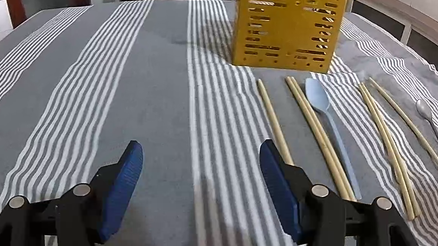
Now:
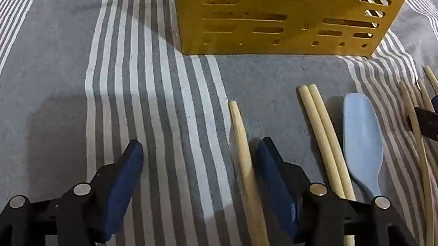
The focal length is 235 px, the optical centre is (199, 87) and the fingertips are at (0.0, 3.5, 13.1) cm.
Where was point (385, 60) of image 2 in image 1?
[336, 74]
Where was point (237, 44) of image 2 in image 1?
[258, 61]
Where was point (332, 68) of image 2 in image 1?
[302, 74]
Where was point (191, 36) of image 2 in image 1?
[239, 56]
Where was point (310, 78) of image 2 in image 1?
[292, 76]
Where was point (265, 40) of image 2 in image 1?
[270, 60]
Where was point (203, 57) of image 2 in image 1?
[243, 67]
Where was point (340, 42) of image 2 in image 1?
[307, 63]
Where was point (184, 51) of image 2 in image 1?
[234, 64]
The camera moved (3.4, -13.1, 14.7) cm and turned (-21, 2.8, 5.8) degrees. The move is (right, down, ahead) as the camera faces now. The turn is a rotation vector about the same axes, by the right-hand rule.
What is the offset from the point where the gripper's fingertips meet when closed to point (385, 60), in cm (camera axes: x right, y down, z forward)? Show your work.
In image 1: (336, 74)
Lens distortion: noticeable, but triangulation still works here
With the camera's turn undone = (336, 74) rotated by (21, -2.8, -5.8) degrees = (328, -32)
Parallax in y = -32 - 60 = -92 px
Pixels from centre = -32 - 87 = -119 px
Depth = (focal length * move down - pixels from centre * move ahead) / parallax = (235 * (-13.1) - (-119) * 14.7) / (-92) = (-3078.5 - (-1749.3)) / (-92) = -1329.2 / (-92) = 14.4 cm
Right of the camera ~ 14.9 cm
Down from the camera ~ -2.2 cm
Offset = (right, down, depth) - fingertips = (14.9, -2.2, 14.4) - (0.0, 3.5, 13.1) = (14.9, -5.7, 1.3) cm
Is that point where the fingertips would close? no
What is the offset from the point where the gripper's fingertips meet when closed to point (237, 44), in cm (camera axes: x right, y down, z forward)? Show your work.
In image 1: (258, 61)
Lens distortion: small
With the camera's turn undone = (258, 61) rotated by (21, -2.8, -5.8) degrees = (244, -40)
Parallax in y = -40 - 44 = -84 px
Pixels from centre = -40 - 87 = -127 px
Depth = (focal length * move down - pixels from centre * move ahead) / parallax = (235 * (-13.1) - (-127) * 14.7) / (-84) = (-3078.5 - (-1866.9)) / (-84) = -1211.6 / (-84) = 14.4 cm
Right of the camera = (x - centre x) * depth / focal length = (237 - 199) * 14.4 / 235 = 2.3 cm
Down from the camera = (y - centre y) * depth / focal length = (44 - 87) * 14.4 / 235 = -2.6 cm
Offset = (right, down, depth) - fingertips = (2.3, -2.6, 14.4) - (0.0, 3.5, 13.1) = (2.3, -6.1, 1.3) cm
Is that point where the fingertips would close? no
